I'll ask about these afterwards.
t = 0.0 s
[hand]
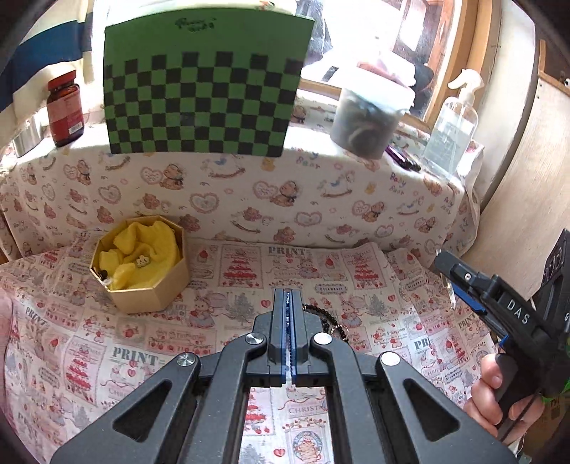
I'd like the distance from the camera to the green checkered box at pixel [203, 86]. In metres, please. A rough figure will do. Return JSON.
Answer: {"answer_m": 0.13}
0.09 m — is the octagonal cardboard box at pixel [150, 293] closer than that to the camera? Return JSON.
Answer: {"answer": false}
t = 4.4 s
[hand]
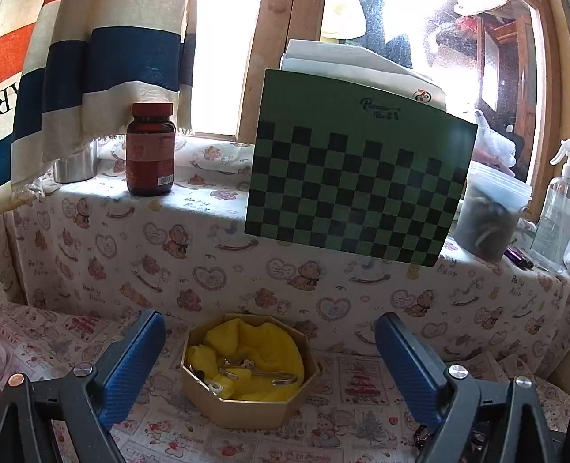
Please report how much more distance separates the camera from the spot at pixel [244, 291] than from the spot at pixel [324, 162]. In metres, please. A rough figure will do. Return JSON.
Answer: {"answer_m": 0.08}
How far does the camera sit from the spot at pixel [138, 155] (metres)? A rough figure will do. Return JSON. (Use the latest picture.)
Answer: {"answer_m": 0.25}
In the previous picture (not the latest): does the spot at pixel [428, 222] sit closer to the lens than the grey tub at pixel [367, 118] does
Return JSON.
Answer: {"answer": false}
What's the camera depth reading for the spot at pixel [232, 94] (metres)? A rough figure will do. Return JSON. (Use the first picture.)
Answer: {"answer_m": 0.14}
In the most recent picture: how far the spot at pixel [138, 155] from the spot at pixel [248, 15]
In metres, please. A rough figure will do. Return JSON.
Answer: {"answer_m": 0.28}
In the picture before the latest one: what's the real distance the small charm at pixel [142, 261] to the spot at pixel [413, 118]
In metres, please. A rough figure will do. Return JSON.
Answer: {"answer_m": 0.53}
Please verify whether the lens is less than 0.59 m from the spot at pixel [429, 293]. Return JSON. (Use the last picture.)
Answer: {"answer": true}
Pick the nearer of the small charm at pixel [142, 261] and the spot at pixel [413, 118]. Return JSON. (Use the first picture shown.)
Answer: {"answer": "small charm at pixel [142, 261]"}
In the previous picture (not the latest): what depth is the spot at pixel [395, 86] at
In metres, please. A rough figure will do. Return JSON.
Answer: {"answer_m": 0.18}
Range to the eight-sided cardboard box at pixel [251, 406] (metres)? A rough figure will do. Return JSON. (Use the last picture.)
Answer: {"answer_m": 0.17}
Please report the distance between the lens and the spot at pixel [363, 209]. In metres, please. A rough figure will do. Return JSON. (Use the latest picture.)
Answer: {"answer_m": 0.21}
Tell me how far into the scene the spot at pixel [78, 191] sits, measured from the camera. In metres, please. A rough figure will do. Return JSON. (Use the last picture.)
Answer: {"answer_m": 0.25}
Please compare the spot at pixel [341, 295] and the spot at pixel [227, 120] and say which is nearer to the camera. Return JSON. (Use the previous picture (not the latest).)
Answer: {"answer": "spot at pixel [227, 120]"}
